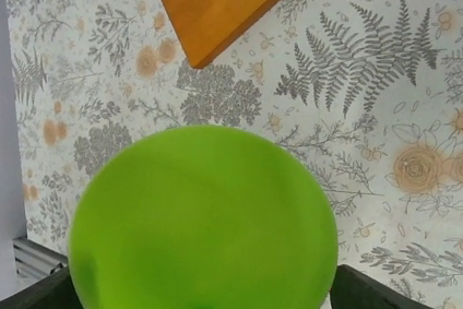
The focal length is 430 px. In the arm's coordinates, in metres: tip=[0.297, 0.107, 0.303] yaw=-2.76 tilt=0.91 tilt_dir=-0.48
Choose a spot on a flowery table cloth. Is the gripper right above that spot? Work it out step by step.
Flowery table cloth: at (399, 73)
Going straight down, the gripper lands at: (432, 174)
Error right in the picture: about -0.035 m
Error up in the picture: about 0.086 m
Picture right, in the arm's axes = (cos(yaw), sin(yaw)) = (cos(-2.76), sin(-2.76)) = (-0.928, -0.372)
Picture up, in the arm's axes = (-sin(yaw), cos(yaw)) = (0.372, -0.928)
Move = error right * picture right + error up * picture up = -0.035 * (-0.928, -0.372) + 0.086 * (0.372, -0.928) = (0.064, -0.067) m
Target = tip + move = (0.297, 0.107) + (0.064, -0.067) = (0.361, 0.040) m
Length of the move = sqrt(0.064^2 + (-0.067)^2) = 0.093 m
Lined up (within 0.02 m)? 0.093 >= 0.02, so no
